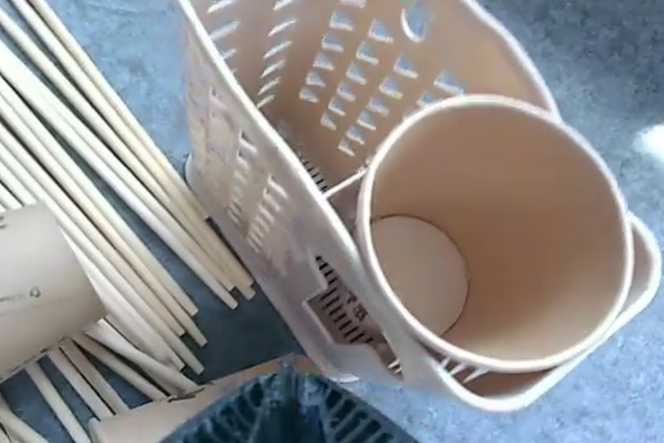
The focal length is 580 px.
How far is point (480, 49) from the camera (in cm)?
17.9
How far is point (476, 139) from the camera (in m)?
0.167
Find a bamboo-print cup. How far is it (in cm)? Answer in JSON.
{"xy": [546, 273], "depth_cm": 17.8}
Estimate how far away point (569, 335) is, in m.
0.151
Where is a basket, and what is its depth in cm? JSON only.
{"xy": [312, 57], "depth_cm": 24.1}
